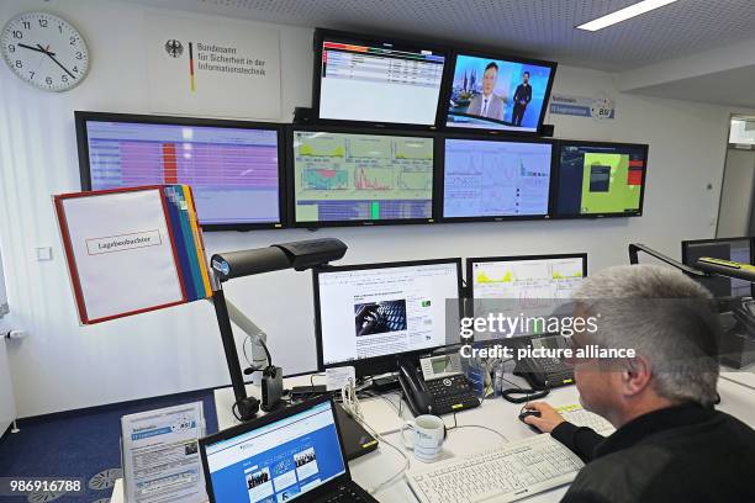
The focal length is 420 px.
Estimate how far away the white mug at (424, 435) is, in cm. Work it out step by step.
Edges: (426, 414), (426, 462)
Physical size across the view ≈ 13.7 cm
Apparent size = 462 - 414 = 48 px
Distance = focal length · physical size / apparent size = 420 · 13.7 / 48 = 119.9 cm
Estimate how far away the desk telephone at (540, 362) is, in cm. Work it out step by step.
Edges: (513, 372), (572, 372)
Physical size across the view ≈ 23.6 cm
Apparent size = 572 - 513 = 59 px
Distance = focal length · physical size / apparent size = 420 · 23.6 / 59 = 168.0 cm
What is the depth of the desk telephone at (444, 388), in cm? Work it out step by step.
Edges: (400, 386), (473, 386)
Physical size across the view ≈ 25.7 cm
Apparent size = 473 - 400 = 73 px
Distance = focal length · physical size / apparent size = 420 · 25.7 / 73 = 147.9 cm
